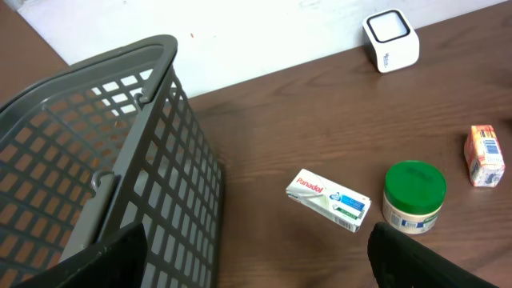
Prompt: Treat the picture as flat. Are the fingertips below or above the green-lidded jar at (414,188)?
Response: below

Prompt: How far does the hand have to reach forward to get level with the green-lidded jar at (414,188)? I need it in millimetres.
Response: about 182 millimetres

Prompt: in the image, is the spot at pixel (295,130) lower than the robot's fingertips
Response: no

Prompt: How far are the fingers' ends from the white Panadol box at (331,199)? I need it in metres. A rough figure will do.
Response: about 0.32 metres

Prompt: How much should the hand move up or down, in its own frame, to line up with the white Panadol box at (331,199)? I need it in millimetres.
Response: 173 millimetres down

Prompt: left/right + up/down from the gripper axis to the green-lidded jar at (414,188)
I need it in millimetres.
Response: 187 millimetres to the right, 110 millimetres down

